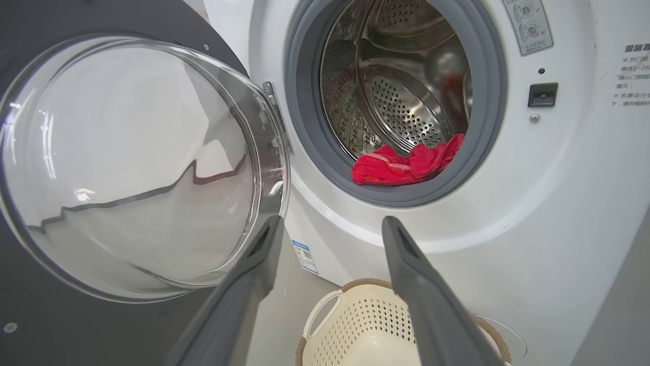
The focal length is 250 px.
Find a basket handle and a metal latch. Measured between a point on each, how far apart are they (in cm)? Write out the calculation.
Basket handle: pixel (337, 294), depth ≈ 45.8 cm
Metal latch: pixel (267, 83), depth ≈ 44.6 cm
Gap in the image plane ≈ 40.5 cm
Depth gap = 45.8 - 44.6 = 1.2 cm
Distance = √(gap in the image plane² + depth gap²) = √(40.5² + 1.2²) = 40.5 cm
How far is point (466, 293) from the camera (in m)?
0.380
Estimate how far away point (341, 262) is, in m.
0.566
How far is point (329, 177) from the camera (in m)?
0.478
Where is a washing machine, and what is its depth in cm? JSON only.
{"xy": [436, 66], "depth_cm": 58.9}
